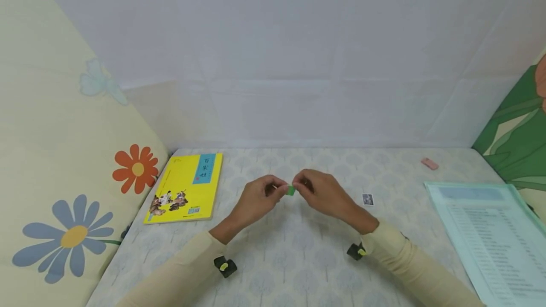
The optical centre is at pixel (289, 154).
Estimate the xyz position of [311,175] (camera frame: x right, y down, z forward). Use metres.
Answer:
(0.046, 0.049, 0.430)

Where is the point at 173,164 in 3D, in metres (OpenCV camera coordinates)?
(-0.355, 0.037, 0.640)

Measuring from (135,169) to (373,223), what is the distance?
59.1cm

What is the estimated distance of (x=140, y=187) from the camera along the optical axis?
1.851 feet

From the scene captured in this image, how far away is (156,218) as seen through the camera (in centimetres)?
51.5

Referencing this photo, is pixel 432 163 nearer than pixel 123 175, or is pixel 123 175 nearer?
pixel 123 175

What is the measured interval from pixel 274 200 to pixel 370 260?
0.265m

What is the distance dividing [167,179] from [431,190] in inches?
29.39

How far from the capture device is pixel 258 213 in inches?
15.48

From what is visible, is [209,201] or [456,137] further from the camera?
[456,137]

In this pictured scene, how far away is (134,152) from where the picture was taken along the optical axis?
541mm

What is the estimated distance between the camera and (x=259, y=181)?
43.0 cm

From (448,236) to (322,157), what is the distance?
15.12 inches

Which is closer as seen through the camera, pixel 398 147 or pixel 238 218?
pixel 238 218

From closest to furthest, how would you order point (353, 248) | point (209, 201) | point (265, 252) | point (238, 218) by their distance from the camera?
point (238, 218), point (353, 248), point (265, 252), point (209, 201)

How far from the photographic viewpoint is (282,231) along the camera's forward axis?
0.500m

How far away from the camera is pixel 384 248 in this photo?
1.176 feet

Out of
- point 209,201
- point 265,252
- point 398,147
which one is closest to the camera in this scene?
point 265,252

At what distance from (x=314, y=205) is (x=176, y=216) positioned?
357 millimetres

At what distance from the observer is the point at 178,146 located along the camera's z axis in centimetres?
68.6

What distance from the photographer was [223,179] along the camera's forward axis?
2.015 feet

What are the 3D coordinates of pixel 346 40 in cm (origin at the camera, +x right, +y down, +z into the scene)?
(12.9, -28.1, 46.5)

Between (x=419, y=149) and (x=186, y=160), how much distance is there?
75.1 cm
